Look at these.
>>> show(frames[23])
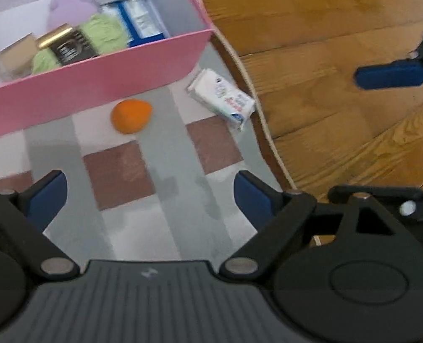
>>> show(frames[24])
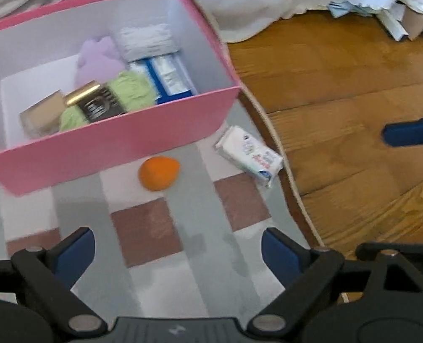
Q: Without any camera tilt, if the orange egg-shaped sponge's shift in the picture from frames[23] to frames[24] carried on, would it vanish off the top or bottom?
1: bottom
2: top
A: 1
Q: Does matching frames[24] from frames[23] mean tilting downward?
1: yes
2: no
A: 2
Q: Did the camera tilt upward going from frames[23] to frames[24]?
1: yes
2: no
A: 1
